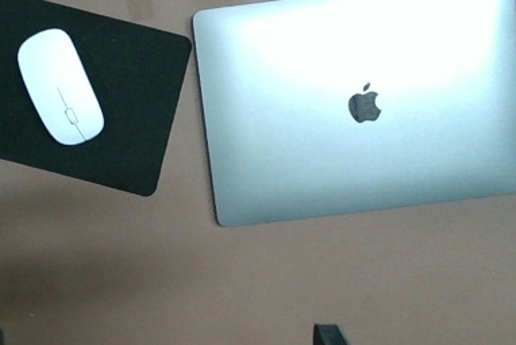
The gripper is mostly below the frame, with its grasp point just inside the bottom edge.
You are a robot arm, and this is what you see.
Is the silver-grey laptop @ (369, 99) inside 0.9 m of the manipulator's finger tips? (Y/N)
Y.
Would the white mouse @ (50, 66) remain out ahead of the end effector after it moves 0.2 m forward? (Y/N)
Y.
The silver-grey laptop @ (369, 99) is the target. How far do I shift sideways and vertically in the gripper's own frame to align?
Right by 177 mm, up by 71 mm.
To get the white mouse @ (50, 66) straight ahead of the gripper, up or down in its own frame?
Up.
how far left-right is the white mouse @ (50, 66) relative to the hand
Left by 126 mm.
